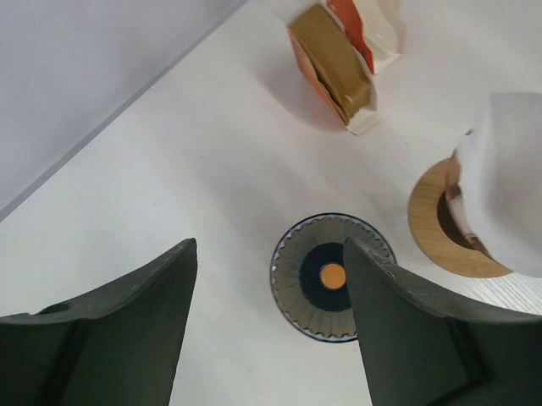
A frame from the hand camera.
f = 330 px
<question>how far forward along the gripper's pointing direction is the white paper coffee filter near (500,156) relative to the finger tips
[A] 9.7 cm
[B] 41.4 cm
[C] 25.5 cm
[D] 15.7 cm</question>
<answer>A</answer>
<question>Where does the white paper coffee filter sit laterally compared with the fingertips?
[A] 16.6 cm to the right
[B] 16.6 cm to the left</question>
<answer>A</answer>
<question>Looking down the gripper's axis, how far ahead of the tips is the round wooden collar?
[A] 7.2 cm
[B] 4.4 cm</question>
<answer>A</answer>
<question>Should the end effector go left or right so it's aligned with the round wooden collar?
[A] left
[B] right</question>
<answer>B</answer>
